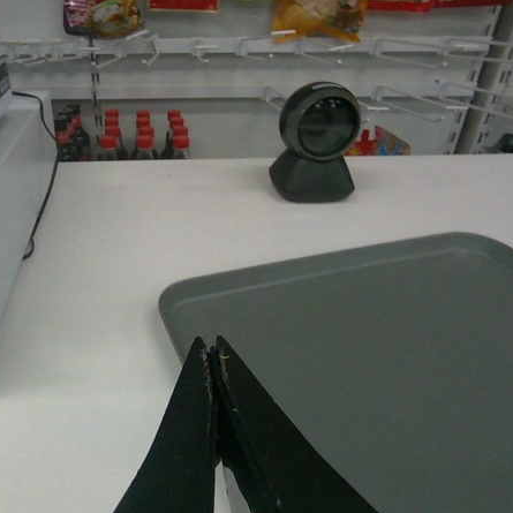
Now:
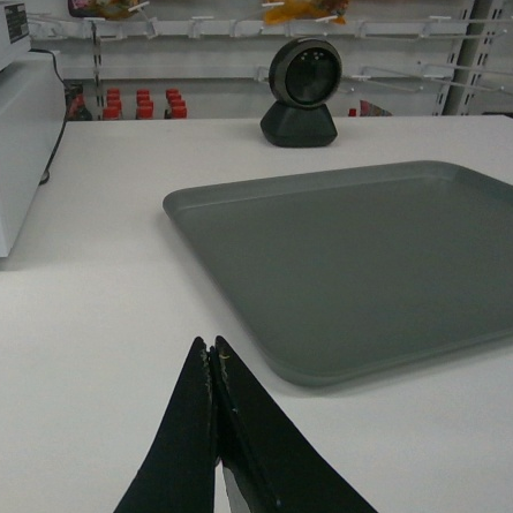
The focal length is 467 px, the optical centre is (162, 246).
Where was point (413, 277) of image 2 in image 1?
[452, 415]
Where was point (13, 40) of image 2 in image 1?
out of view
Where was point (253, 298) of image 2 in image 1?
hidden
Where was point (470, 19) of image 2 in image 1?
[493, 36]
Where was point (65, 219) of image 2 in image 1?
[47, 313]
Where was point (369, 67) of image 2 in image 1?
[384, 87]
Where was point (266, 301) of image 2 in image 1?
hidden
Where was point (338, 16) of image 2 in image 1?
[352, 34]
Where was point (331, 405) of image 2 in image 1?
out of view
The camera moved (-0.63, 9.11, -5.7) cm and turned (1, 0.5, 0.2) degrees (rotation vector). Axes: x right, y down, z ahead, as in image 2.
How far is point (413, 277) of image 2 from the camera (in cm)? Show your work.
Same point in image 1: (452, 415)
Lens distortion: too large to triangulate
Depth: about 35.5 cm
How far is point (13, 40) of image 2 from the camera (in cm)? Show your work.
Same point in image 1: out of view, so can't triangulate
Depth: about 45.5 cm
